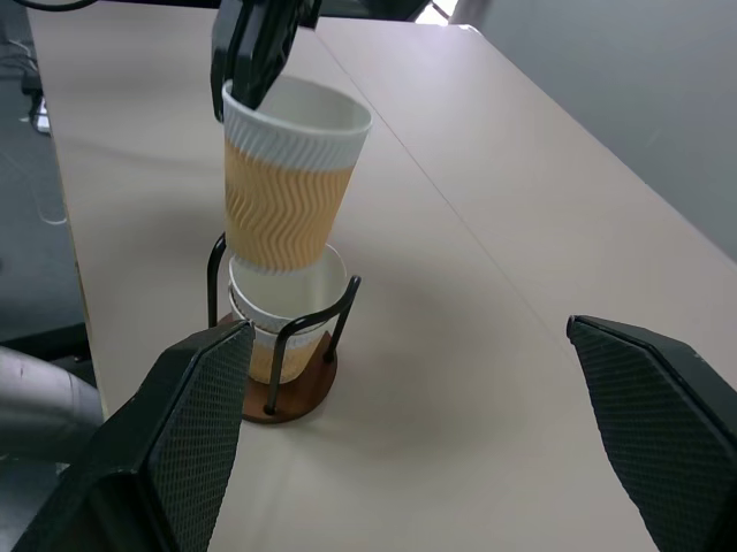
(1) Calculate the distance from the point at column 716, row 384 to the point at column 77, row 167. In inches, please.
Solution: about 20.0 inches
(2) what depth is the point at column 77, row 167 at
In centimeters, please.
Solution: about 43.4 centimeters
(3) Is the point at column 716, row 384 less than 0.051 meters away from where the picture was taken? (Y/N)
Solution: N
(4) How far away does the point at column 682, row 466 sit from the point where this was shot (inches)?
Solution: about 2.6 inches
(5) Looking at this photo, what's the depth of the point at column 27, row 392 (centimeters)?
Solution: about 46.0 centimeters
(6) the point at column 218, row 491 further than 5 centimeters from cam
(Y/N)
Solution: Y
